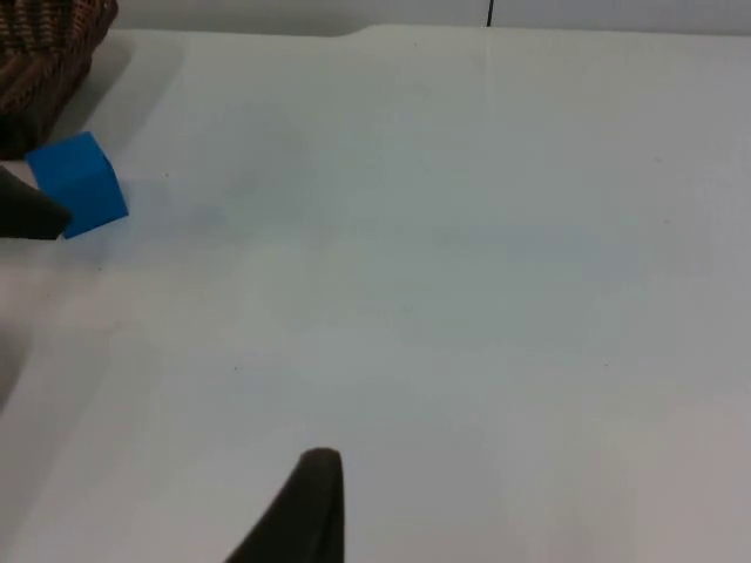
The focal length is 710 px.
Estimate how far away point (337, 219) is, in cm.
54.9
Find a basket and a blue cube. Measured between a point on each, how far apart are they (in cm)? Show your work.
Basket: pixel (51, 38), depth ≈ 66.0 cm
Blue cube: pixel (74, 173), depth ≈ 51.0 cm
Offset in the image plane ≈ 17.2 cm
Depth offset = 66.0 − 51.0 = 15.0 cm
Total distance = √(offset in the image plane² + depth offset²) = √(17.2² + 15.0²) = 22.8 cm
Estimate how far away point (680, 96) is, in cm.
65.5
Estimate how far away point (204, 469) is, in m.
0.41
